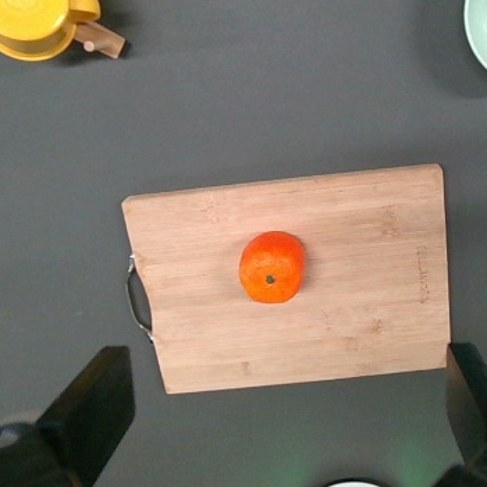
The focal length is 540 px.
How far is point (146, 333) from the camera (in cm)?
60.8
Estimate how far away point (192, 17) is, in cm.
51.6
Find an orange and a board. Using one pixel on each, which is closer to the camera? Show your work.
Orange: at (273, 266), depth ~ 51.7 cm
Board: at (349, 269), depth ~ 57.7 cm
Compare the depths: 51.7 < 57.7
Closer to the camera: orange
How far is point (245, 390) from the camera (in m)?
0.634
